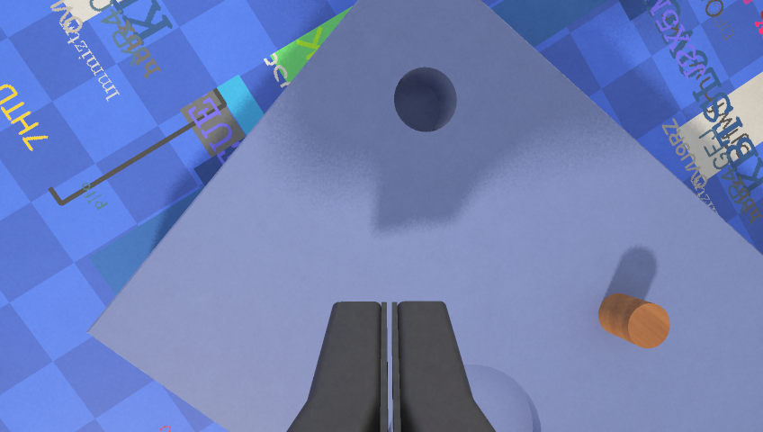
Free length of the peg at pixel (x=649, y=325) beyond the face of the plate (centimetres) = 1.4
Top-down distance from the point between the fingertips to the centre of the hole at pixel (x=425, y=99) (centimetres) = 5.5
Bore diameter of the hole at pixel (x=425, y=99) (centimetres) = 1.7
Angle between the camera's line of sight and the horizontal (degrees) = 82
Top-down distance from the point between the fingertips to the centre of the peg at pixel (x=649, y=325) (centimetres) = 6.9
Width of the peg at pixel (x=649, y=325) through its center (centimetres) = 1.1
